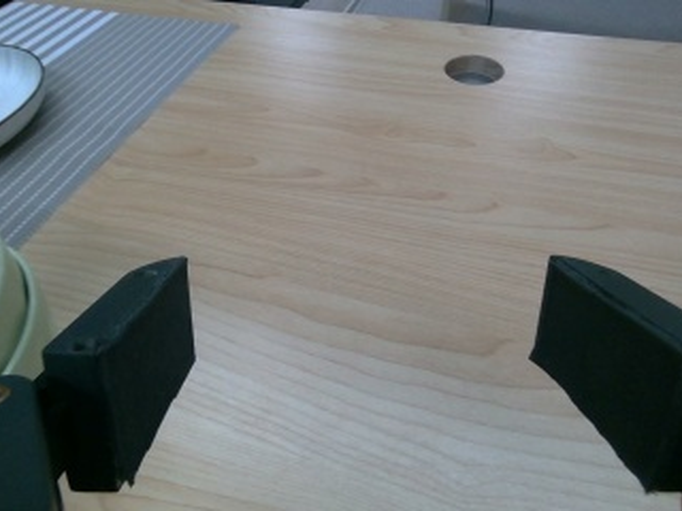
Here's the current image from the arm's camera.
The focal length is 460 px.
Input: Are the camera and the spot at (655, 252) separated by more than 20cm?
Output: Yes
